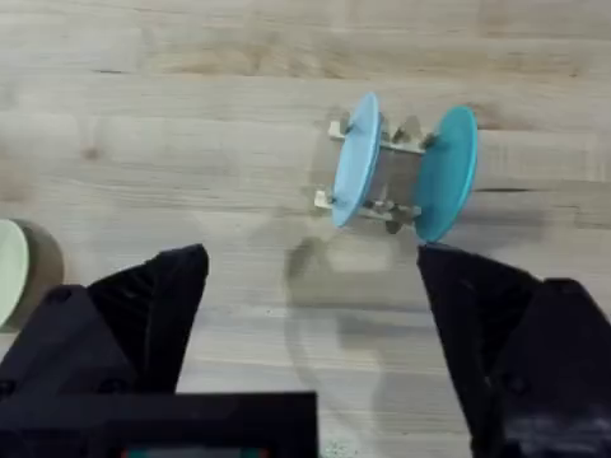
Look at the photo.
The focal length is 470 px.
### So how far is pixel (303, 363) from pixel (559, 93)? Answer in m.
0.360

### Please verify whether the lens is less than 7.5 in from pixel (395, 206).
No.

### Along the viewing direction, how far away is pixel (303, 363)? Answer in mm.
451

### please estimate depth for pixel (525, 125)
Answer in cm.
44.6

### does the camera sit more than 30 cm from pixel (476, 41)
Yes.

